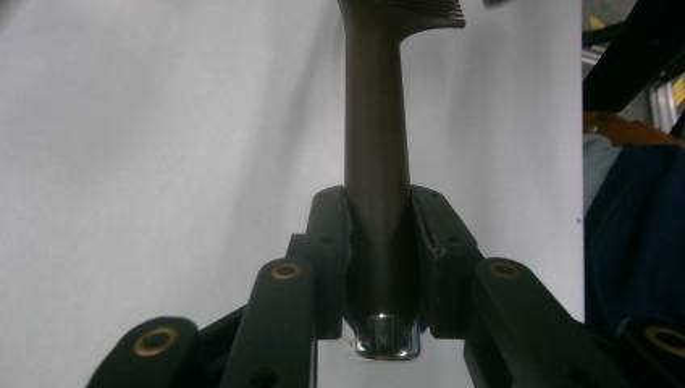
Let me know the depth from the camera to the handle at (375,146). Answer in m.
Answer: 0.087 metres
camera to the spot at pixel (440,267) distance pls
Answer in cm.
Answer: 6.4 centimetres
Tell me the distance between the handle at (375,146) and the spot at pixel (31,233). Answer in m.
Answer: 0.142 metres
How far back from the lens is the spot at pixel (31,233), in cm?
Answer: 13.6 centimetres
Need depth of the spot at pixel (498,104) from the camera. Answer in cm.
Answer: 19.5 centimetres
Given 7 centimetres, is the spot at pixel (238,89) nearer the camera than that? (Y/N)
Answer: N
